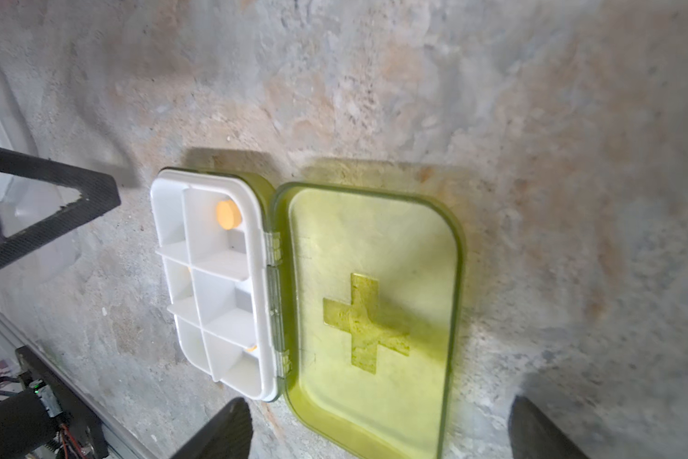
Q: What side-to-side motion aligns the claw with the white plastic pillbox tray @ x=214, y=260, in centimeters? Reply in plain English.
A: Estimate: 7.2 centimetres to the left.
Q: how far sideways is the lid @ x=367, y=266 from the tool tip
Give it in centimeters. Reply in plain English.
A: 0.3 centimetres to the left, roughly.
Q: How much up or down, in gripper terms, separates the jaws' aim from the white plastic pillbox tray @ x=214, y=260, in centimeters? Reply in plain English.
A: Move 1.6 centimetres up.
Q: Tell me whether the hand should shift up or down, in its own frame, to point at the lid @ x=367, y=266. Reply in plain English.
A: The gripper should go up.
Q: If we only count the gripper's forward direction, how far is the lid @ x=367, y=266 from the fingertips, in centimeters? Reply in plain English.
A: 3.3 centimetres along the approach axis.
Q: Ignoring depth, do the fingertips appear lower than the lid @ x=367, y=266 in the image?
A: Yes.
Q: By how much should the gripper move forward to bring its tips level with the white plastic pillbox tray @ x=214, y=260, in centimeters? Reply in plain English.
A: Roughly 5.6 centimetres.
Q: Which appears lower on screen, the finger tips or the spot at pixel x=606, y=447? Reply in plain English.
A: In the 2D image, the spot at pixel x=606, y=447 appears lower than the finger tips.
